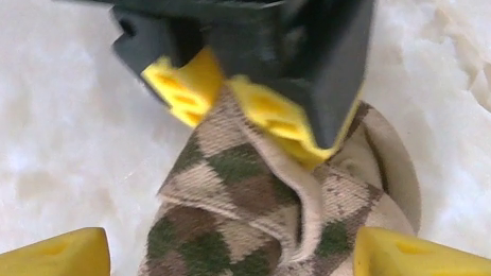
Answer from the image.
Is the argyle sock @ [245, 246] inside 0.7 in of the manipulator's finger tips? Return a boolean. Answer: False
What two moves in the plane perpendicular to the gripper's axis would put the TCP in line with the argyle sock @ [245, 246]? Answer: Right 0.2 in / down 0.8 in
